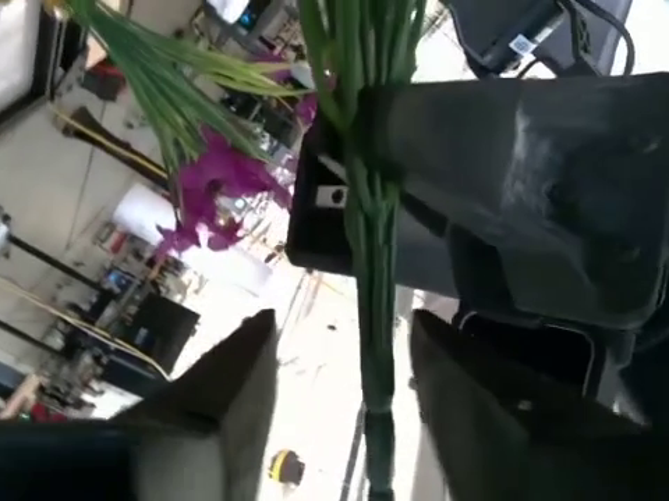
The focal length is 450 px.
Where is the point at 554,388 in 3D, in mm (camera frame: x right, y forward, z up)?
(33, 69, -21)

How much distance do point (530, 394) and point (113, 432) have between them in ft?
0.189

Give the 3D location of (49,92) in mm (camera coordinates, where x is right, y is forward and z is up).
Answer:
(-362, 537, 201)

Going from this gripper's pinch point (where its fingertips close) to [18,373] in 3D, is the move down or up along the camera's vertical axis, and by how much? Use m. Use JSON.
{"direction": "down", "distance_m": 0.670}

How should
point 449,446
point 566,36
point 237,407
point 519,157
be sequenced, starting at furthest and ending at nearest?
point 566,36 → point 519,157 → point 449,446 → point 237,407

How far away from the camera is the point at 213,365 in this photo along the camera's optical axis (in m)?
0.071

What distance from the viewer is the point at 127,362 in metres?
2.790

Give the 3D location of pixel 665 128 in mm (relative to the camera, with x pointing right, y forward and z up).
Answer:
(72, 103, 27)

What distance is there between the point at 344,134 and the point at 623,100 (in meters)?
0.064

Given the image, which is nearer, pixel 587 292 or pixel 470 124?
pixel 470 124

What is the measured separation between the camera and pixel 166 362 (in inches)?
115.73

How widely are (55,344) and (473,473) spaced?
11.171 ft

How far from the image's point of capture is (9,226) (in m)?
2.810

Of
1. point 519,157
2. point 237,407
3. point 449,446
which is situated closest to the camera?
point 237,407

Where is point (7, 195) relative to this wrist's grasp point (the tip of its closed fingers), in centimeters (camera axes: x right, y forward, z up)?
(-210.4, 258.3, 37.4)

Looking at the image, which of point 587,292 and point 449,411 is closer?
point 449,411

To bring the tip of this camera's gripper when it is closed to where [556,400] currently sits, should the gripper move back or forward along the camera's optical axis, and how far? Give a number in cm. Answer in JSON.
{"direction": "back", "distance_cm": 4.4}

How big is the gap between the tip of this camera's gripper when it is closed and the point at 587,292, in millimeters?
61

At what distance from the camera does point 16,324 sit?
2847mm

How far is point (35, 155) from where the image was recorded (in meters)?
2.756

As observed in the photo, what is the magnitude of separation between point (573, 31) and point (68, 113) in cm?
328.2

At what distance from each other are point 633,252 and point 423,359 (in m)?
0.057

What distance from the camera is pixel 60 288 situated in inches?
125.43

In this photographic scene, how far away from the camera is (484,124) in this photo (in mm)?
96

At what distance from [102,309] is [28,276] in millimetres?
653

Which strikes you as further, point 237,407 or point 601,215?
point 601,215

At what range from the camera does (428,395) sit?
0.090 metres
